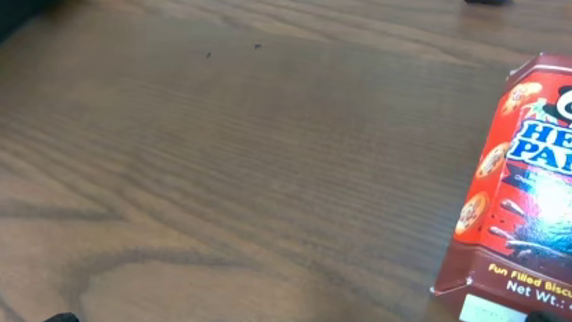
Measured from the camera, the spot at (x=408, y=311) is 20 cm away.
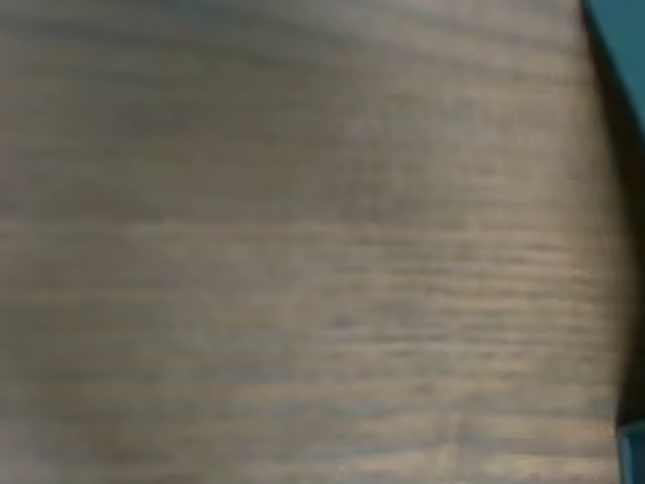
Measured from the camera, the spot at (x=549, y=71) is 31 cm away.
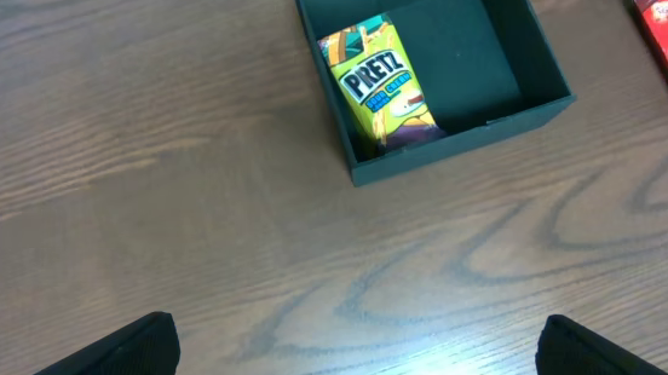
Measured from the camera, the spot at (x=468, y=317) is 37 cm away.
